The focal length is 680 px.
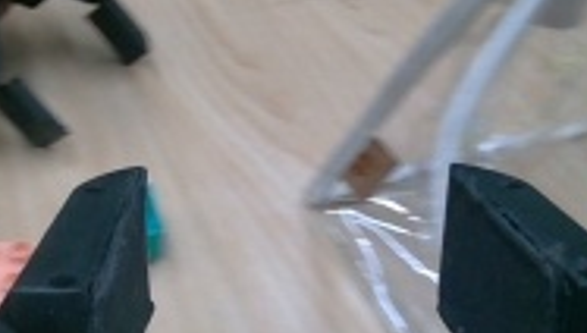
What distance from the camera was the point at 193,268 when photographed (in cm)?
31.4

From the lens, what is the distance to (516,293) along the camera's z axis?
0.081 metres

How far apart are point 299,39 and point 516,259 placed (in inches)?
15.34

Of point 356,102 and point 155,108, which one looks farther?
point 356,102

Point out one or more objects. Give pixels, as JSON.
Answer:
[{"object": "bag", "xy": [522, 58]}]

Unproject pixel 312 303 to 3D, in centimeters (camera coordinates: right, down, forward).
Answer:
(0.8, 6.2, 31.0)

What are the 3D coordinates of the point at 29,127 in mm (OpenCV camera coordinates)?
(-135, -20, 339)

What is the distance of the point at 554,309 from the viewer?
7.4cm

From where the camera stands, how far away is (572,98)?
44.9 cm

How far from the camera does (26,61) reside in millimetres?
404

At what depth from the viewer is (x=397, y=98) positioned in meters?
0.291

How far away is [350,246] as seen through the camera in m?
0.337

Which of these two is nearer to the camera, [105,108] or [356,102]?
[105,108]

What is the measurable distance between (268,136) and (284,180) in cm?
3.4

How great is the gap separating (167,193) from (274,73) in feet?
0.400

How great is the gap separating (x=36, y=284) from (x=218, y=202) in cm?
27.6

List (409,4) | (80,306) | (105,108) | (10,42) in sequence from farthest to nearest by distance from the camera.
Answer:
(409,4), (10,42), (105,108), (80,306)

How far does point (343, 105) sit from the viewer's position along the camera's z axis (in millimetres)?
414
